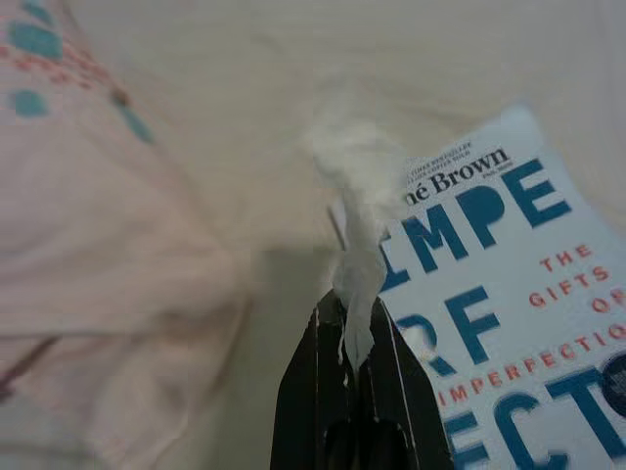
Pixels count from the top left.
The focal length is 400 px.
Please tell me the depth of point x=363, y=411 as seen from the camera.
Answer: Somewhere near 7.3cm.
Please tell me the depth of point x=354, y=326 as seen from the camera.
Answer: Somewhere near 8.3cm.
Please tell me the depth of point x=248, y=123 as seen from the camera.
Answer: Somewhere near 31.6cm.
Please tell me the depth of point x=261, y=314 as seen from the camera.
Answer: Somewhere near 25.6cm.
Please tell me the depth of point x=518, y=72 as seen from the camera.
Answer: Somewhere near 30.2cm.
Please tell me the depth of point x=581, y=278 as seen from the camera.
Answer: Somewhere near 22.5cm.
